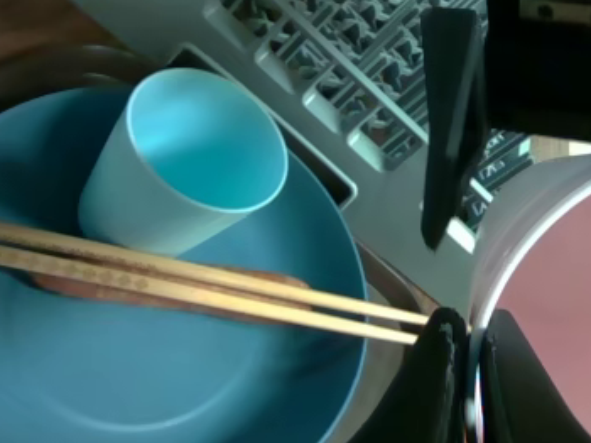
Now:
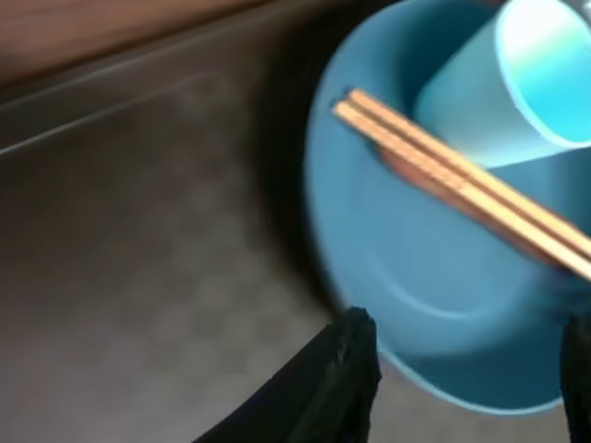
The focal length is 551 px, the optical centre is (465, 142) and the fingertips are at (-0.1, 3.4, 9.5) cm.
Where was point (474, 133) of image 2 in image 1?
[146, 225]
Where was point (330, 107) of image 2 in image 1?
out of view
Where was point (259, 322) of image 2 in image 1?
out of view
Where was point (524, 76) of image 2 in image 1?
[174, 161]
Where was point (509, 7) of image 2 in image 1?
[135, 94]
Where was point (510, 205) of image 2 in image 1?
[212, 283]
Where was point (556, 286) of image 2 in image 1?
[294, 343]
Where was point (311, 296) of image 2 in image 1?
out of view
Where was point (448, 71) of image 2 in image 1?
[98, 171]
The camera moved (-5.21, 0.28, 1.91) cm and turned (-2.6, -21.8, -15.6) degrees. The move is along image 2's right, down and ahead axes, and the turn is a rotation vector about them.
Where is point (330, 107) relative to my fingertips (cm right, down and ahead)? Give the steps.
Match in image 1: out of view, so can't triangulate
Estimated depth ≈ 24.8 cm
Right of the camera = (x - centre x) · depth / focal length = (330 - 465) · 24.8 / 551 = -6.1 cm
Down from the camera = (y - centre y) · depth / focal length = (107 - 142) · 24.8 / 551 = -1.6 cm
From the fingertips = (right, down, depth) - fingertips = (-6.1, -1.6, 24.8) - (-0.1, 3.4, 9.5) = (-6.0, -5.0, 15.3) cm
Between the fingers? no
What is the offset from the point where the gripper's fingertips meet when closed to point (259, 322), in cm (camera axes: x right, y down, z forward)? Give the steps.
Match in image 1: out of view, so can't triangulate
Estimated depth ≈ 22.4 cm
Right of the camera ≈ -8.5 cm
Down from the camera ≈ 7.4 cm
From the fingertips = (right, down, depth) - fingertips = (-8.5, 7.4, 22.4) - (-0.1, 3.4, 9.5) = (-8.4, 4.0, 12.9) cm
Between the fingers? no
